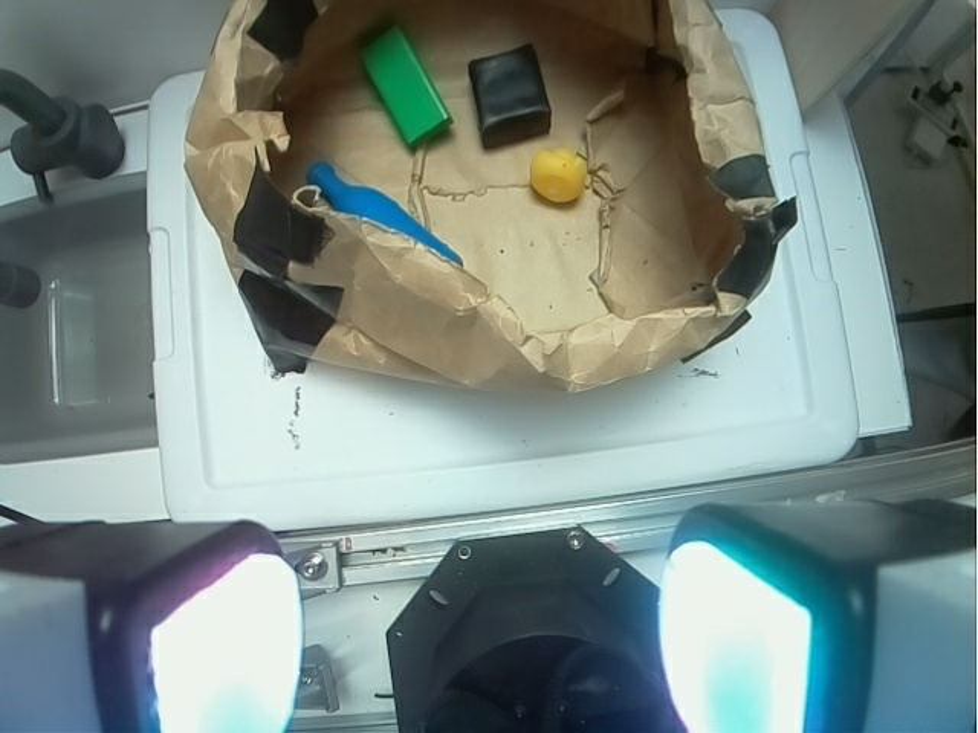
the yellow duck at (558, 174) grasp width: 3.1 cm
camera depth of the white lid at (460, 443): 28.8 cm
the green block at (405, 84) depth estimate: 28.5 cm
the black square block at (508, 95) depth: 28.3 cm
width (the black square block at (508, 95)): 4.0 cm
